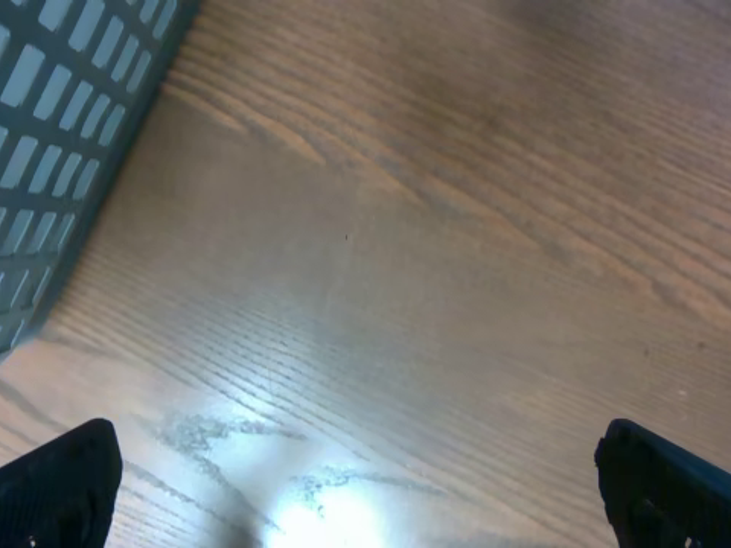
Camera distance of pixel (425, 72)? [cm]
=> 34.6 cm
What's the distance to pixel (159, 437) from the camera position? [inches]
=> 13.8 in
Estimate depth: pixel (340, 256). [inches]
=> 13.7 in
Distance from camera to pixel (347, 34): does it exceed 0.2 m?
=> yes
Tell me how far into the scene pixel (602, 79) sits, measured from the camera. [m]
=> 0.346 m
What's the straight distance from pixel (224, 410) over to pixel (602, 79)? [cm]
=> 35.3 cm
